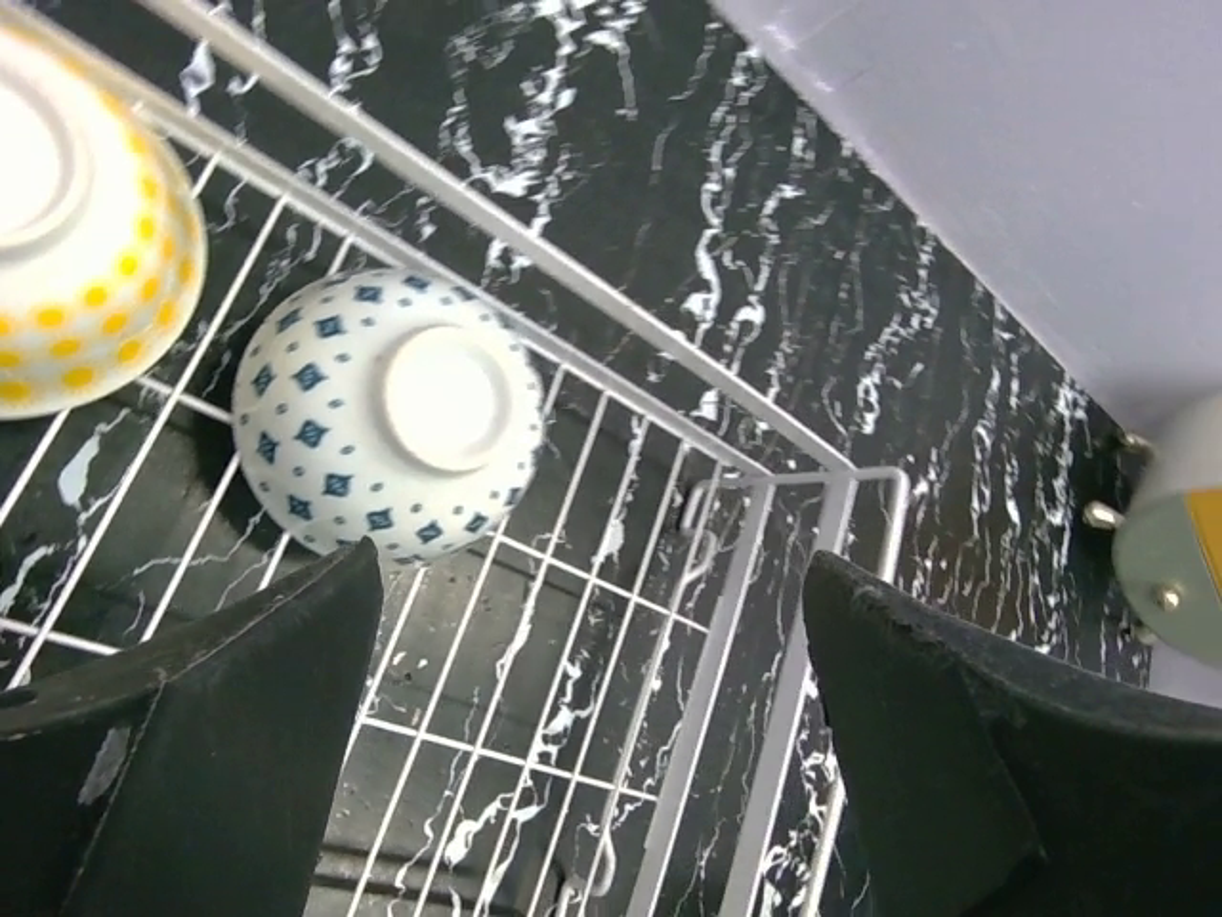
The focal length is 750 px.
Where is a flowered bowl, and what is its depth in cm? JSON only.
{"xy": [388, 425], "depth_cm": 23.4}
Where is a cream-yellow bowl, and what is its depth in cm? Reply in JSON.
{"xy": [104, 249], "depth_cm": 20.2}
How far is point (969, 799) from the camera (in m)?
0.078
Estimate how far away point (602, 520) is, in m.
0.403
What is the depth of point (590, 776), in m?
0.386
